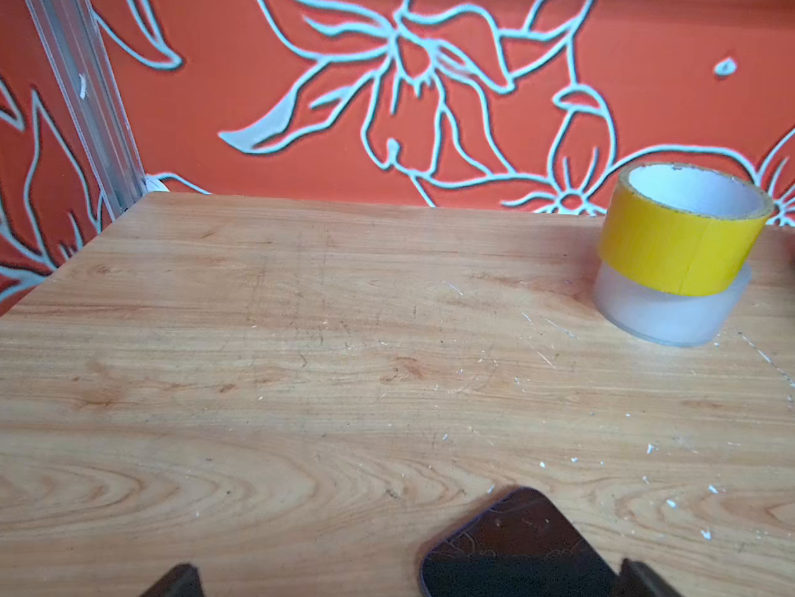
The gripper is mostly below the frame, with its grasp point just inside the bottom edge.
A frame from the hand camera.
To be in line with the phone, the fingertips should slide 48mm to the right.
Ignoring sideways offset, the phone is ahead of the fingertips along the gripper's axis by 54mm.
